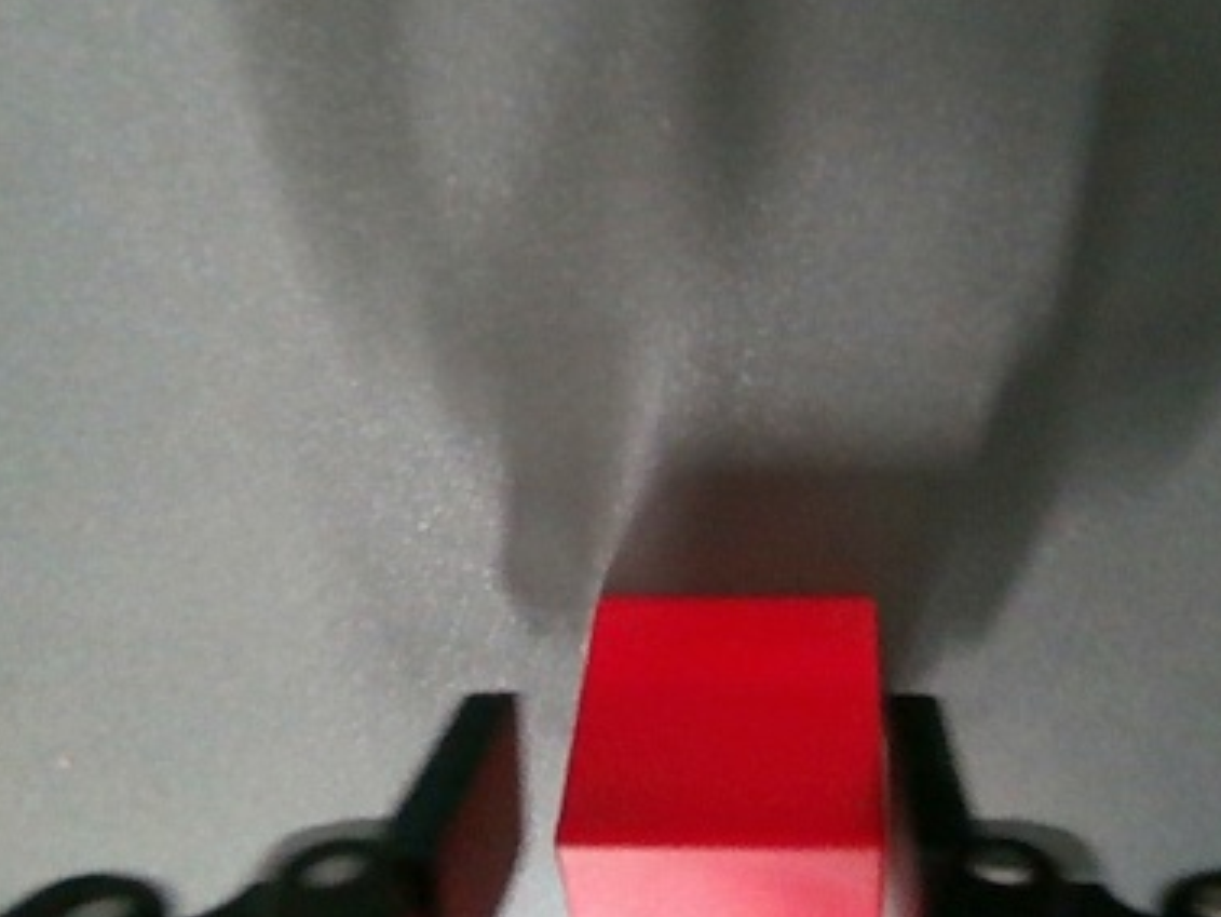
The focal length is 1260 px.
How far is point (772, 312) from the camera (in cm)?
13.1
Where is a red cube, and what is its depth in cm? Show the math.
Position in the image: (723, 805)
Endpoints: (565, 801), (885, 801)
Span in pixels = 885 - 565 = 320 px
Physical span ~ 3.3 cm
Distance = focal length * physical span / span in pixels = 1260 * 3.3 / 320 = 13.0 cm
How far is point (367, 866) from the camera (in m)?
0.118
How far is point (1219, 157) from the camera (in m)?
0.119
